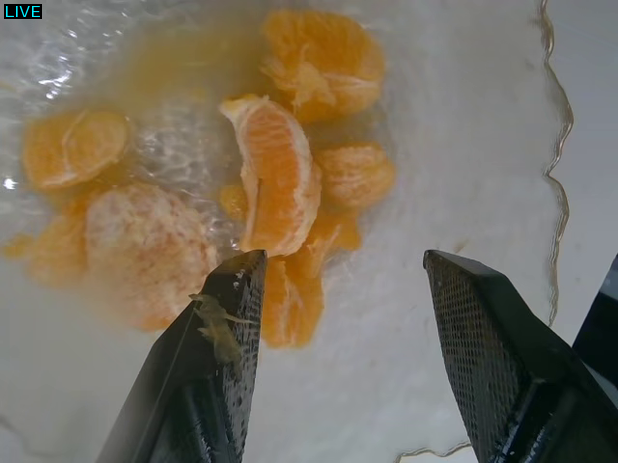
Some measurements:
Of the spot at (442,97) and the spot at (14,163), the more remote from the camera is the spot at (442,97).
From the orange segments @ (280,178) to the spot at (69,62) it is 7.8cm.
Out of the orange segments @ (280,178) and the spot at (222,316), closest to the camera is the spot at (222,316).
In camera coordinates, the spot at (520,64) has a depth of 15.0cm.
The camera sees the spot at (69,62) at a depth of 12.0cm.
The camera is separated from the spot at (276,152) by 12.1cm.
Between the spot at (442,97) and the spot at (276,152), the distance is 7.5cm.
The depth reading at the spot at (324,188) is 13.2cm.
